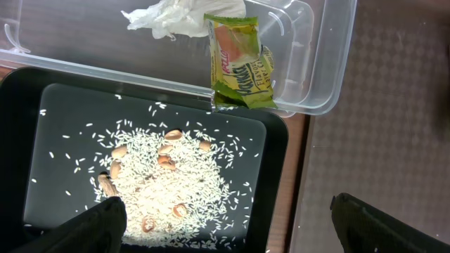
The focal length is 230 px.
Along the approach direction, how far must the gripper still advance to reach the shallow black rectangular plastic tray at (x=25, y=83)?
5.3 in
Quick check: fingertips to the white paper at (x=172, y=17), along the approach axis, how far?
6.5 in
In this wrist-cam shot, is the white paper on the left or the right side of the fingers?
left
how much do we translate the arm in the plane perpendicular to the gripper's axis to target the shallow black rectangular plastic tray
left: 7.3 in, up: 0.6 in
